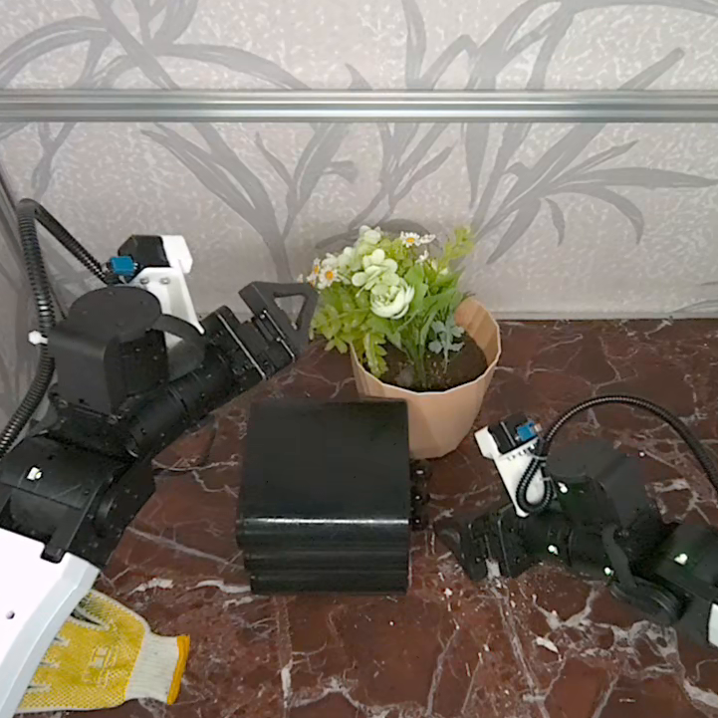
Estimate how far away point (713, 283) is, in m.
1.219
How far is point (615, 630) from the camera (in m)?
0.893
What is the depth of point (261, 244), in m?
1.165
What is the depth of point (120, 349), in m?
0.455
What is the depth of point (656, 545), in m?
0.603
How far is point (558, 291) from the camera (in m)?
1.236
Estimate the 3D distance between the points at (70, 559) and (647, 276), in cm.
104.8
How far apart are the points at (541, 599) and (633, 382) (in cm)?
40.9
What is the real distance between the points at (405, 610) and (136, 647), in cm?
32.6
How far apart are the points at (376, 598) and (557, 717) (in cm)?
24.9
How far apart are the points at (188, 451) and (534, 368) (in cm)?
54.8
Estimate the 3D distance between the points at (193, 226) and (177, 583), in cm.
53.5
